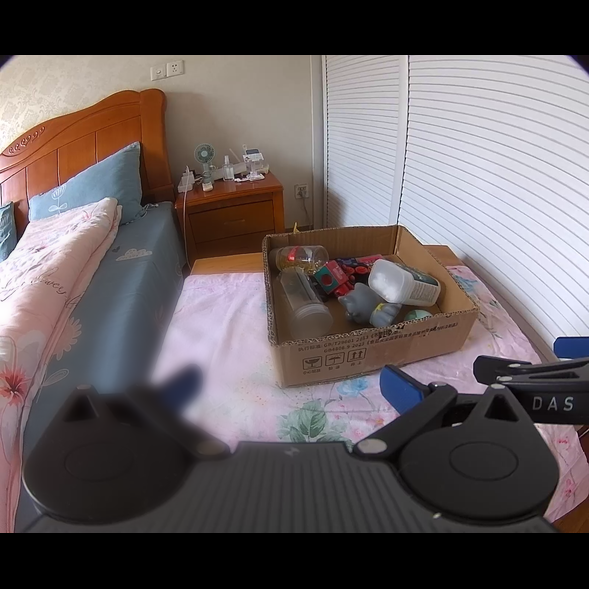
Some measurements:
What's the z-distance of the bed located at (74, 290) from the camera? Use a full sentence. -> The z-distance from the camera to the bed located at (74, 290) is 23.6 inches.
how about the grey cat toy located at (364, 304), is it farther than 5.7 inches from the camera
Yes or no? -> Yes.
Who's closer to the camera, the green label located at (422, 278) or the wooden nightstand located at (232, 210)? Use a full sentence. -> Checking the green label located at (422, 278) against the wooden nightstand located at (232, 210), the one with less depth is the green label.
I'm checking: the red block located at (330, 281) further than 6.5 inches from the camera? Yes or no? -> Yes.
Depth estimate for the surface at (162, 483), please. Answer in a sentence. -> The camera's distance to the surface at (162, 483) comes out to 1.7 inches.
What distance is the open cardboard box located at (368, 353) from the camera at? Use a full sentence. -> Measured from the camera, the open cardboard box located at (368, 353) is 11.1 inches away.
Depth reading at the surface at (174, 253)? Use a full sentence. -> Along the camera's viewing axis, the surface at (174, 253) is 39.4 inches out.
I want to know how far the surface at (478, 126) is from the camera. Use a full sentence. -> In this image, the depth of the surface at (478, 126) is roughly 15.9 inches.
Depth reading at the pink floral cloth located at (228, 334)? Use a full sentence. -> The camera is separated from the pink floral cloth located at (228, 334) by 14.8 inches.
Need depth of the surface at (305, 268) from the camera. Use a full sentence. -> The z-distance from the camera to the surface at (305, 268) is 15.3 inches.
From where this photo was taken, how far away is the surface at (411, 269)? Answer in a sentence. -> The camera's distance to the surface at (411, 269) comes out to 13.6 inches.
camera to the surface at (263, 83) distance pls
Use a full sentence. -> From the viewpoint of this photo, the surface at (263, 83) is 42.8 inches away.
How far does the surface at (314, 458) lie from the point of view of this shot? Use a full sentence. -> The range from the camera to the surface at (314, 458) is 2.2 inches.
